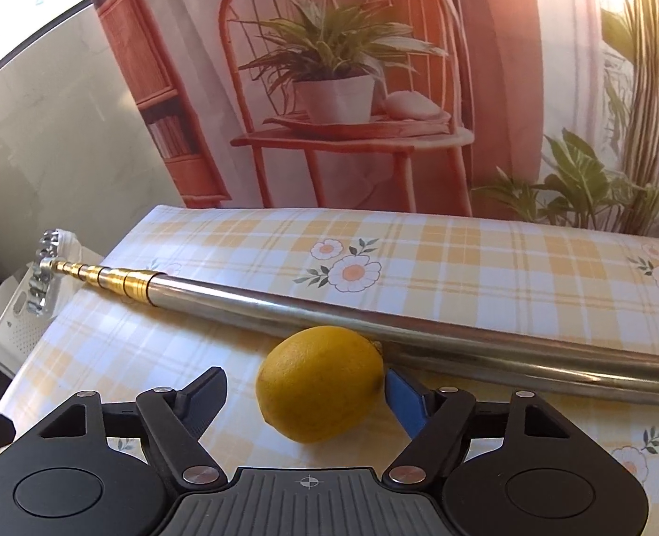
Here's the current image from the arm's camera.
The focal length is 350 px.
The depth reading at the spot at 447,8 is 35.7 centimetres.
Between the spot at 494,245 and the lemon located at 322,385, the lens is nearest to the lemon located at 322,385.
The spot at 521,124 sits 43.6 centimetres from the camera.
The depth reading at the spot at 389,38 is 42.5 centimetres.
